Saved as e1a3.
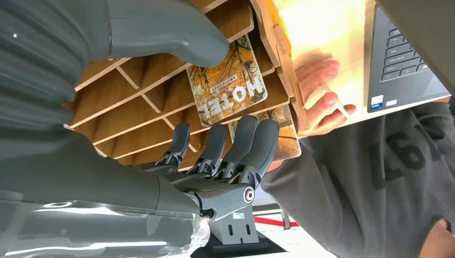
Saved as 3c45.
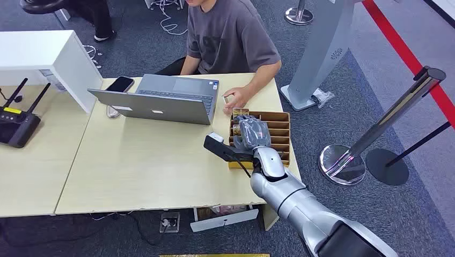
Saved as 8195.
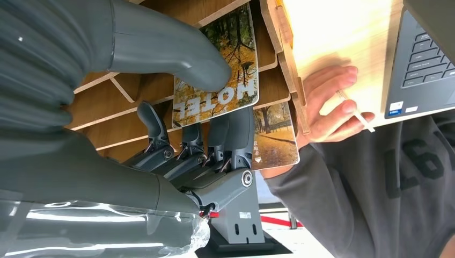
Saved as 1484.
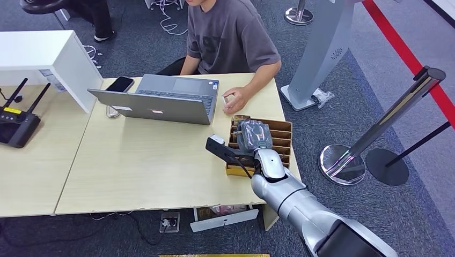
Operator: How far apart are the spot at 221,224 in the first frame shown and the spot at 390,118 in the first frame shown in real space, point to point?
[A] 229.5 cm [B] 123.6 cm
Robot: B
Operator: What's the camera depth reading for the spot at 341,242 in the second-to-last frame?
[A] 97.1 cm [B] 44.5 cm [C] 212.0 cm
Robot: B
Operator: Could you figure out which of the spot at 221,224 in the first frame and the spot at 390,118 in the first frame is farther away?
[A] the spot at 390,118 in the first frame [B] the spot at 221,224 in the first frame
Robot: B
